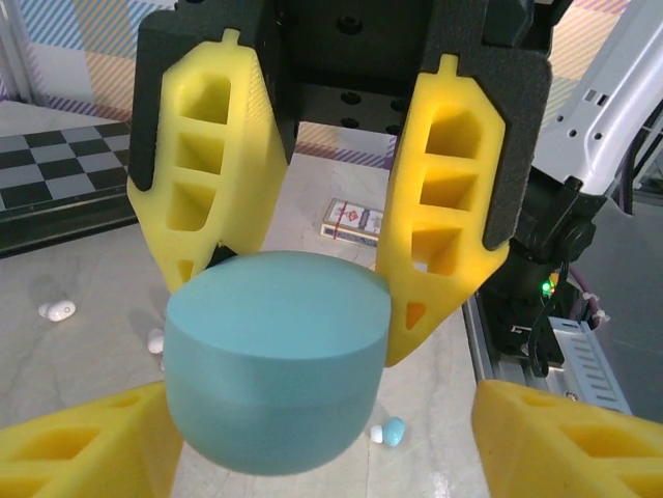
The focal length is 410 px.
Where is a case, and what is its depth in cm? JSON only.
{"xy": [275, 353], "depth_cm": 5.6}
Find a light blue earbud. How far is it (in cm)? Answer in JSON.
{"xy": [388, 432], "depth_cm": 29.9}
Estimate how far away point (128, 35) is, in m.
0.648
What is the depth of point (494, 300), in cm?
42.6
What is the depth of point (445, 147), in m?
0.091
